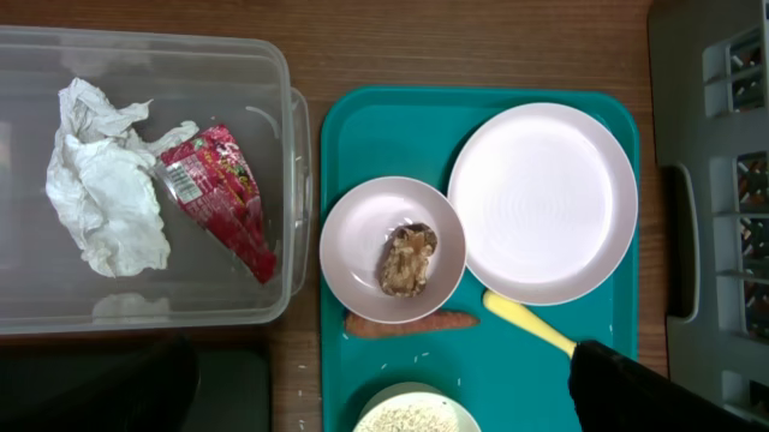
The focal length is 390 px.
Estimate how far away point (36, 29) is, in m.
0.24
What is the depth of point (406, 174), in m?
0.36
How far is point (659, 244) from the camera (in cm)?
39.7
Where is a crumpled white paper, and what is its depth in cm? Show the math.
Pixel: (103, 191)
Opposite edges: (93, 269), (129, 106)
Apparent size = sqrt((129 - 93)^2 + (269 - 106)^2) = 167 px
Actual size: about 13.4 cm
Distance = focal length * actual size / apparent size = 390 * 13.4 / 167 = 31.3 cm
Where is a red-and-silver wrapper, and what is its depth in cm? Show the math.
Pixel: (216, 197)
Opposite edges: (189, 139), (261, 282)
Apparent size = sqrt((261 - 189)^2 + (282 - 139)^2) = 160 px
Actual size: about 13.1 cm
Distance = focal length * actual size / apparent size = 390 * 13.1 / 160 = 31.9 cm
